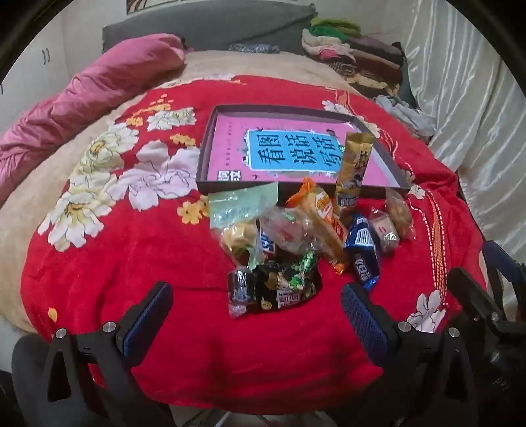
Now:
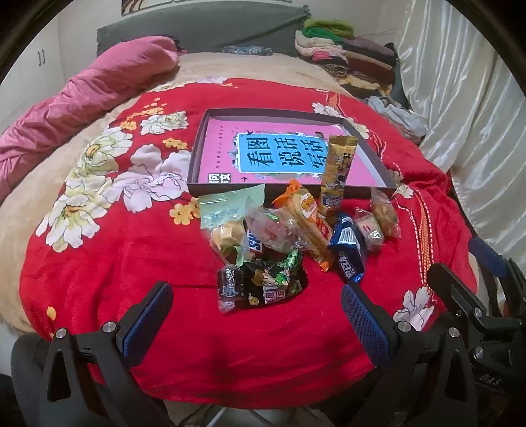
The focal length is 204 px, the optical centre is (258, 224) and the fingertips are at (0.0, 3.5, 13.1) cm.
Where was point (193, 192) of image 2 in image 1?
[202, 190]
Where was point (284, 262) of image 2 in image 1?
[299, 265]
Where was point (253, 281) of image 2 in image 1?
[266, 285]
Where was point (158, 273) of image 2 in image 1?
[164, 274]
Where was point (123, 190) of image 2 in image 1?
[128, 187]
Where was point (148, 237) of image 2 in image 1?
[154, 237]
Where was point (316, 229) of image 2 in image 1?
[332, 230]
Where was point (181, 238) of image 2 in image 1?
[189, 238]
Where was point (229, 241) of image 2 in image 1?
[241, 242]
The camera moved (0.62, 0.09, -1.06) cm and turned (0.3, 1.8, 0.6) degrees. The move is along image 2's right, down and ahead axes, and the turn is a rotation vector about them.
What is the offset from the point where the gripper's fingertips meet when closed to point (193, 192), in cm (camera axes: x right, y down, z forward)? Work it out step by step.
Same point in image 1: (202, 190)
Lens distortion: small
With the camera's turn undone = (202, 190) rotated by (-0.3, -1.8, -0.6) degrees = (195, 191)
Disparity in x = 195 − 193 = 2 px, too small to triangulate
Depth ≈ 22.8 cm
Right of the camera ≈ -7.7 cm
Down from the camera ≈ -3.8 cm
Offset = (right, down, depth) − fingertips = (-7.7, -3.8, 22.8) − (0.0, 3.5, 13.1) = (-7.7, -7.3, 9.7) cm
Between the fingers? no
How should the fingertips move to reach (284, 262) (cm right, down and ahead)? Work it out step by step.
Same point in image 1: (299, 265)
Lens distortion: small
With the camera's turn undone = (299, 265) rotated by (-0.3, -1.8, -0.6) degrees = (293, 265)
Disparity in x = 293 − 284 = 9 px, too small to triangulate
Depth ≈ 18.2 cm
Right of the camera = (x − centre x) × depth ÷ focal length = (284 − 258) × 18.2 ÷ 204 = 2.3 cm
Down from the camera = (y − centre y) × depth ÷ focal length = (262 − 224) × 18.2 ÷ 204 = 3.4 cm
Offset = (right, down, depth) − fingertips = (2.3, 3.4, 18.2) − (0.0, 3.5, 13.1) = (2.3, -0.1, 5.1) cm
Between the fingers? no
